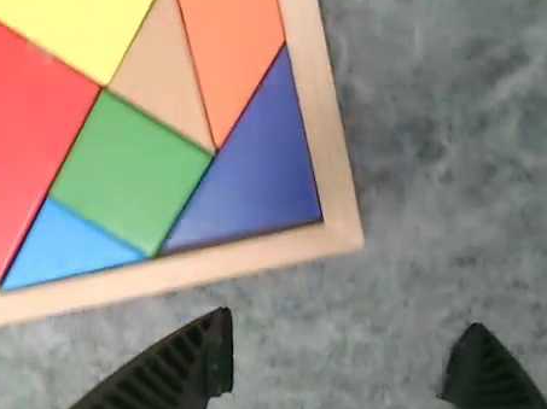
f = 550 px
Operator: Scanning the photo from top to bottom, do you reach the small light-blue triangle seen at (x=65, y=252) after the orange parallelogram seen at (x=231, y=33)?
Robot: Yes
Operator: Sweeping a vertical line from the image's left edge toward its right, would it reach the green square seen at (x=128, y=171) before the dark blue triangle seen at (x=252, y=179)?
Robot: Yes
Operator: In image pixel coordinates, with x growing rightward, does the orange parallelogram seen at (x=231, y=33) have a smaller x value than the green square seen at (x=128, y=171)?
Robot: No
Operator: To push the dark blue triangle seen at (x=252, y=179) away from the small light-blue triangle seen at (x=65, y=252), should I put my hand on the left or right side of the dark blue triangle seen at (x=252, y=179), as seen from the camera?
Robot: Left
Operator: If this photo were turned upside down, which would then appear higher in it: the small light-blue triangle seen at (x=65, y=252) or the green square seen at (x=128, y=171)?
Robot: The small light-blue triangle
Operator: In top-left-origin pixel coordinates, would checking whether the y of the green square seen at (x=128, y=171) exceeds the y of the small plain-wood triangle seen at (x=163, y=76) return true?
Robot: Yes
